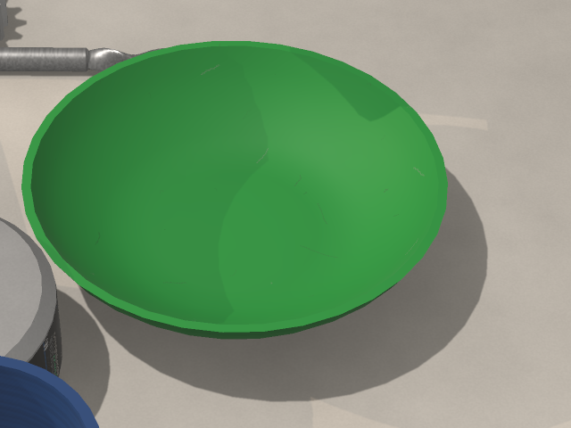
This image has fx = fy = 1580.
Q1. Guess how far the point at column 216, row 69 is from the lens. Give it in centimetres. Round it.
A1. 57 cm

Q2. dist the point at column 410, row 190 to the bowl at column 235, row 188 (centimetres)? Round it.
A2. 6 cm

Q3. Given 120 cm, is the point at column 345, row 217 nearer the camera than that?
A3. yes

